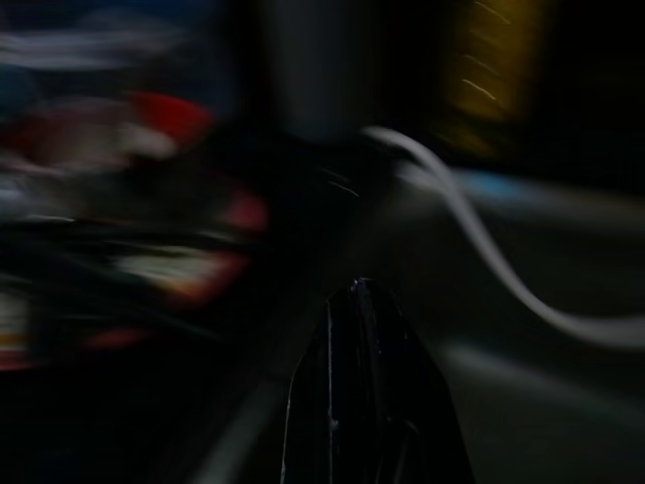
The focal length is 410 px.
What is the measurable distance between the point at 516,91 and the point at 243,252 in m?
0.284

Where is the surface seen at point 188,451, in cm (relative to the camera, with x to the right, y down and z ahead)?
(-6.2, 9.9, 18.1)

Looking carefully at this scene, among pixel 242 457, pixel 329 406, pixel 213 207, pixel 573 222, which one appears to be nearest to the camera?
pixel 329 406

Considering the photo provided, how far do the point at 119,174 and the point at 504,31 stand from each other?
319 mm

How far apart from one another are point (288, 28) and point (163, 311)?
0.269 m

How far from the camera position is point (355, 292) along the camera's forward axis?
3.69 inches

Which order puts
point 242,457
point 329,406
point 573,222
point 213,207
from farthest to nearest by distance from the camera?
point 573,222, point 213,207, point 242,457, point 329,406

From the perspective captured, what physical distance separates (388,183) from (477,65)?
0.131 metres

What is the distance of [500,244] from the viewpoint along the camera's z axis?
363mm

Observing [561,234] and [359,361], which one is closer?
[359,361]

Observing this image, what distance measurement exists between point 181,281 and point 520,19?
32.8 cm

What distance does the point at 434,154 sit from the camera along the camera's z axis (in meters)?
0.395

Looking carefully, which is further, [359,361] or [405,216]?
[405,216]

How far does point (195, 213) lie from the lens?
0.272 meters

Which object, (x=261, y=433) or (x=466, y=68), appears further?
(x=466, y=68)

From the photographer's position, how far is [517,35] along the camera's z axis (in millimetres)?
333

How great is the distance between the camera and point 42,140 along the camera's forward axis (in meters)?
0.282

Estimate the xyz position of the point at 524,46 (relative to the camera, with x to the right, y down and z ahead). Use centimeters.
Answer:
(16.7, -15.8, 33.5)

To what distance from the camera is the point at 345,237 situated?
1.014ft

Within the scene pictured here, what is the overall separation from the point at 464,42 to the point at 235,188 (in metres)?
0.240

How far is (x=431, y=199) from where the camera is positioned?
37.2 centimetres

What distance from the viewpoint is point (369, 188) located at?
1.157 feet

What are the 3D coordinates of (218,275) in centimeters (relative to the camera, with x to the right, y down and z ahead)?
(-6.3, 2.4, 23.6)
